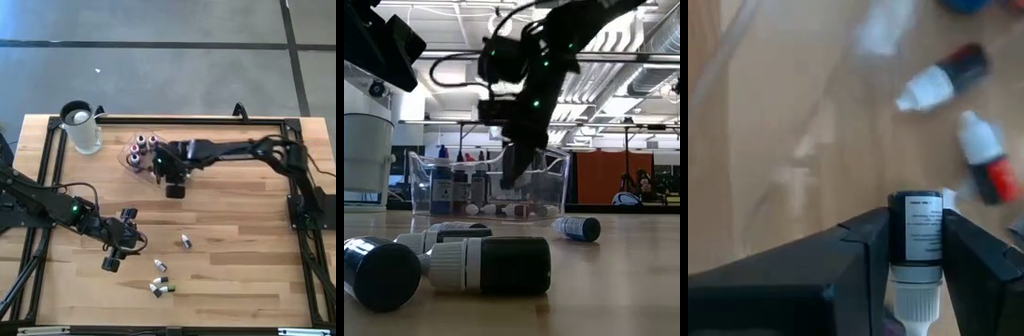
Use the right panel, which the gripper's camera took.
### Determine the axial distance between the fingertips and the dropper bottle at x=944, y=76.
6.2 cm more.

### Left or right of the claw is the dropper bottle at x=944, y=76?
That's right.

